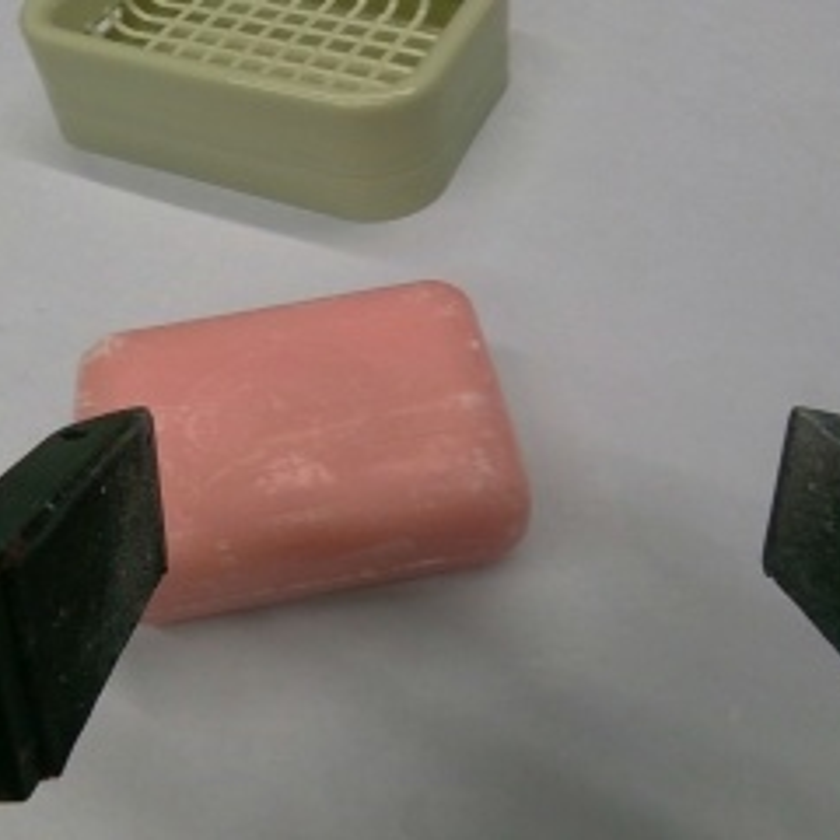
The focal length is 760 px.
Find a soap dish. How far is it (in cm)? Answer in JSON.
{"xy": [271, 106], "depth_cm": 18.1}
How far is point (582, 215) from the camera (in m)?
0.195
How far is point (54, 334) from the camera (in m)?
0.182
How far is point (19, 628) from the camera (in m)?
0.064
